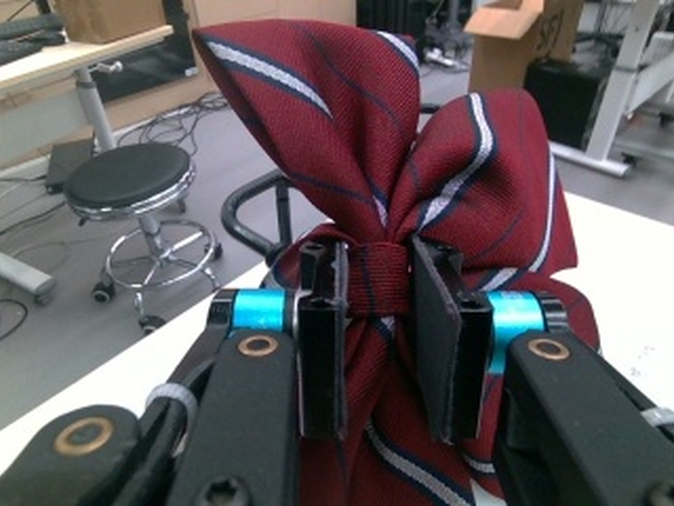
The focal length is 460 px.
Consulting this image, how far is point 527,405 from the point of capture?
63mm

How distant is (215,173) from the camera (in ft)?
6.513

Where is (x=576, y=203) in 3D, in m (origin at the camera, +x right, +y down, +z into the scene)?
(0.310, -0.064, 0.593)

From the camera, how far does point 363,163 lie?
4.57 inches

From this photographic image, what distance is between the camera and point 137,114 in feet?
7.914

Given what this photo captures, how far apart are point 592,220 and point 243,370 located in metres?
0.589

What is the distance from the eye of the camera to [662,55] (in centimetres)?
191.2

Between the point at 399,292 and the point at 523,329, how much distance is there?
1.21 inches

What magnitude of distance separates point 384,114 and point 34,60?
1.415 meters

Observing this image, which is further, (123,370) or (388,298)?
(123,370)

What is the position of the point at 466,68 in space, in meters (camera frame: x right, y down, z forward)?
(0.861, -1.227, 3.041)

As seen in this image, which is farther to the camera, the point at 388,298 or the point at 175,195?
the point at 175,195

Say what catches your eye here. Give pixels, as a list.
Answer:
- striped bow tie (392, 138)

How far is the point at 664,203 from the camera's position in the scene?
66.20 inches

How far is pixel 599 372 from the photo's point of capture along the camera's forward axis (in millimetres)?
64

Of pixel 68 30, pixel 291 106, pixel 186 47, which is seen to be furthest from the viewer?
pixel 186 47

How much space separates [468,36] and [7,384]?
11.120 ft

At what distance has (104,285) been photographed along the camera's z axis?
1.359 m
